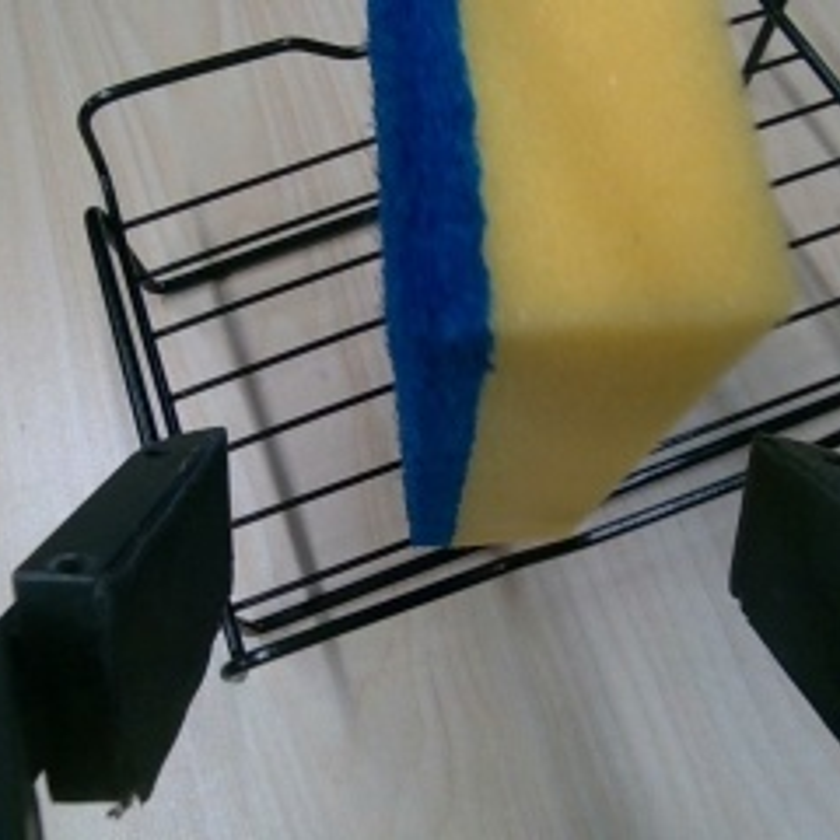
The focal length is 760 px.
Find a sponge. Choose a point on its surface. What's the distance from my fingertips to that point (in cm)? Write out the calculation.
Where the fingertips would meet: at (468, 463), depth ≈ 11.2 cm
Sponge: at (586, 271), depth ≈ 6.5 cm
Forward = object depth - fingertip depth = 6.5 - 11.2 = -4.7 cm
Right of the fingertips ≈ 0.6 cm
Down from the fingertips ≈ -1.9 cm
Total distance = √(forward² + right² + down²) = √((-4.7)² + 0.6² + (-1.9)²) = 5.1 cm
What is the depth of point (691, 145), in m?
0.068
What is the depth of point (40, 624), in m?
0.066
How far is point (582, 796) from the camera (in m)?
0.177
